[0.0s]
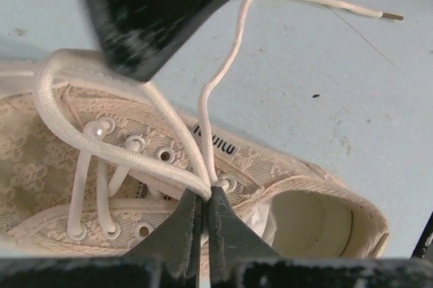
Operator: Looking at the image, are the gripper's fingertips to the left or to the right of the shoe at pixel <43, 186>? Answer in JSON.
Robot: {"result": "right"}
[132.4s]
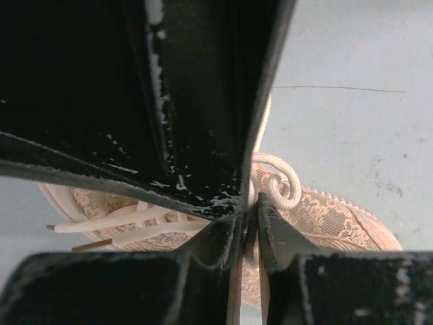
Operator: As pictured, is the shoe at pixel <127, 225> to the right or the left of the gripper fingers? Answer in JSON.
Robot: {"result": "left"}
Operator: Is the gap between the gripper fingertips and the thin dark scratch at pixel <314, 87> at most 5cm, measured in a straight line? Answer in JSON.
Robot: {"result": false}
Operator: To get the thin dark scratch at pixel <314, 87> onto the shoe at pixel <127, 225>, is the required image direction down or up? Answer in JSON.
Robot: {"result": "down"}
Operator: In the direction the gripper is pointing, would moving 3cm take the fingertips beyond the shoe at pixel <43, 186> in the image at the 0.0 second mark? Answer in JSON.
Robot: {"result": true}
